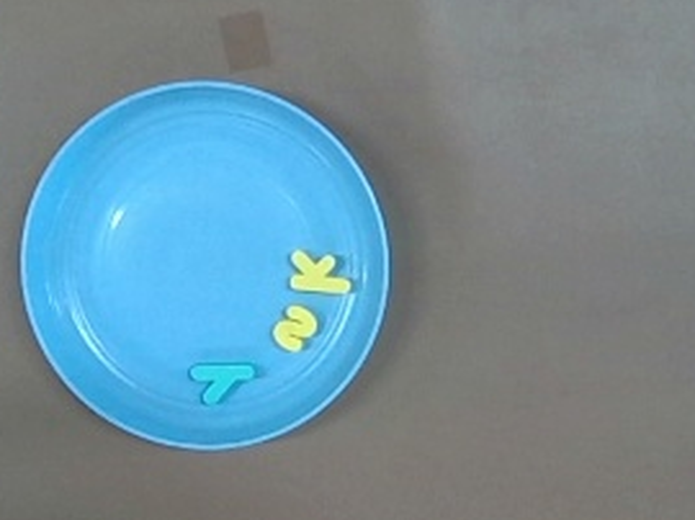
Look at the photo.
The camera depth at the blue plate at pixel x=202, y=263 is 555 millimetres.
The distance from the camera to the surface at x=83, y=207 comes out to 546 millimetres.
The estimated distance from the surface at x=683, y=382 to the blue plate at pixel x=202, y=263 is 281 millimetres.
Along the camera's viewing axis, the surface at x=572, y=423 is 567 millimetres out.
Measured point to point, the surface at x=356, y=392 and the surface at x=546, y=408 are 109 millimetres apart.
